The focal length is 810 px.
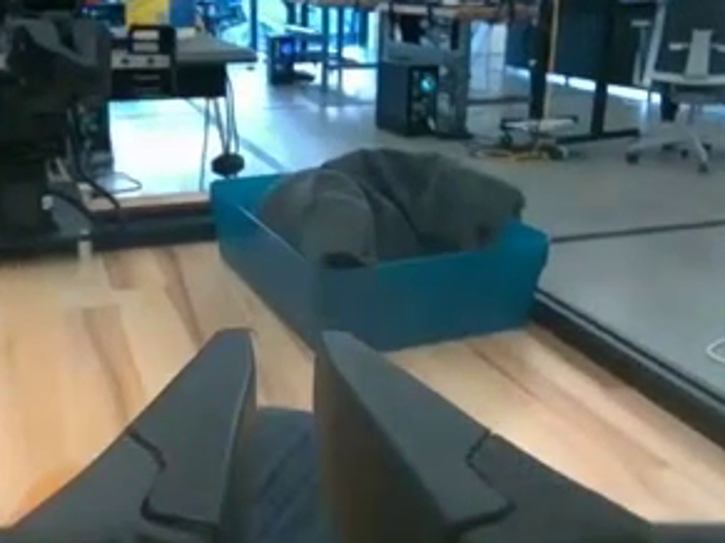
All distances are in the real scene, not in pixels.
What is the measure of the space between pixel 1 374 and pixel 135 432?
1.579 ft

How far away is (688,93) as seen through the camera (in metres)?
3.989

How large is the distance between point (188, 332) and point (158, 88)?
56.4 cm

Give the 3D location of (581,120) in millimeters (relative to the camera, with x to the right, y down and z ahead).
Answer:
(1204, -853, 4782)

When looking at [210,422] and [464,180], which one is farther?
[464,180]

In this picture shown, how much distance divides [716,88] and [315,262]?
387.0 cm

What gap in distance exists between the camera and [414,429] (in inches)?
3.11

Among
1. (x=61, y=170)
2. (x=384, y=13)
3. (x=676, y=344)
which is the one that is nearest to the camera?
(x=61, y=170)

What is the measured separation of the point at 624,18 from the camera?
429.4 centimetres

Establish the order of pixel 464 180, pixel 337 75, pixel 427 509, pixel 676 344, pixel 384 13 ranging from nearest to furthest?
pixel 427 509 < pixel 464 180 < pixel 676 344 < pixel 384 13 < pixel 337 75

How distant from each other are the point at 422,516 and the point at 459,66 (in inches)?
183.52

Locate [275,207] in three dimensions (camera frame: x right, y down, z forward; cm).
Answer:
(-6.9, -5.0, 63.1)

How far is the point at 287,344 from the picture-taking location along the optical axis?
0.567 m

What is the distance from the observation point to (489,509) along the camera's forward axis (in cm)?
6.6

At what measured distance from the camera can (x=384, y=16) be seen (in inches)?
181.86

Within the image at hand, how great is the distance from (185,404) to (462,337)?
1.711ft

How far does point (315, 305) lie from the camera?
541 mm

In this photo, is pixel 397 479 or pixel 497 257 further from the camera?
pixel 497 257

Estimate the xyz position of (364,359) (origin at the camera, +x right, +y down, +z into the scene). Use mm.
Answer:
(0, 10, 96)

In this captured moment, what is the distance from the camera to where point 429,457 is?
0.242ft

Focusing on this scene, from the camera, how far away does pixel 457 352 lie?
22.60 inches

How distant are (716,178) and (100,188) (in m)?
4.161
